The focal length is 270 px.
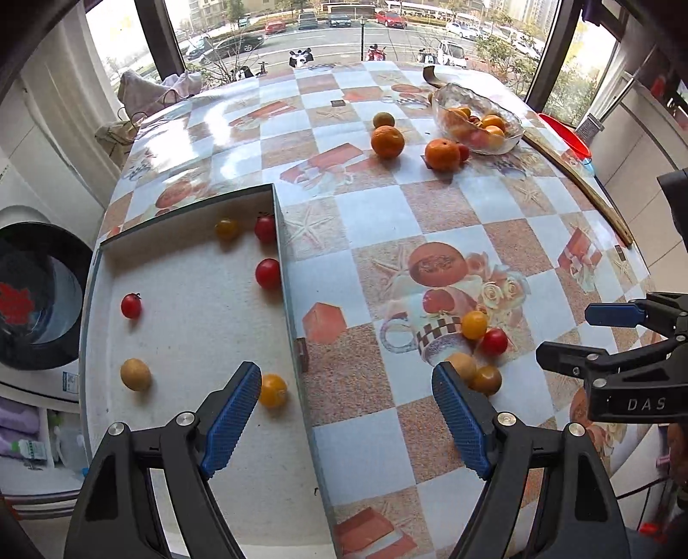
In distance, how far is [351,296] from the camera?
20.2cm

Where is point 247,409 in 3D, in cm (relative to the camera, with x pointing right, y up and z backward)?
(-3.9, -4.6, -9.3)

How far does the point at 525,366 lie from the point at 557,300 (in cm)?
8.0

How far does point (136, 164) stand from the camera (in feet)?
0.962

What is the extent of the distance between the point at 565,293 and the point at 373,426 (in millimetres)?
223

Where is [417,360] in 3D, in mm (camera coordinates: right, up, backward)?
(51, -48, -183)

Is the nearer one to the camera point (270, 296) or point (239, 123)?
point (270, 296)

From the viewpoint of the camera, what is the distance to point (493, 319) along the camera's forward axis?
0.632 feet

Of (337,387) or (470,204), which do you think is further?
(470,204)

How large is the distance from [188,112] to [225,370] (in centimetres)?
46.2

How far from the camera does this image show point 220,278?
0.206 m

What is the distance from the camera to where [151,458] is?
0.174 ft

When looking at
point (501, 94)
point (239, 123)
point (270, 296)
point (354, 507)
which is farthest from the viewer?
point (501, 94)

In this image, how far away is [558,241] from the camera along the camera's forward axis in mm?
224

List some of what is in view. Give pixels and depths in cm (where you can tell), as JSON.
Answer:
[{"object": "brown fruit", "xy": [136, 374], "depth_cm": 15.0}, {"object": "washing machine", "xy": [30, 301]}, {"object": "shallow white tray", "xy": [193, 344], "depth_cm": 18.3}]

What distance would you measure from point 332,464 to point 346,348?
8.5 centimetres

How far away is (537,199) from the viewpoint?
24.7cm

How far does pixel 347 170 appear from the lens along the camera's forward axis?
0.255 meters
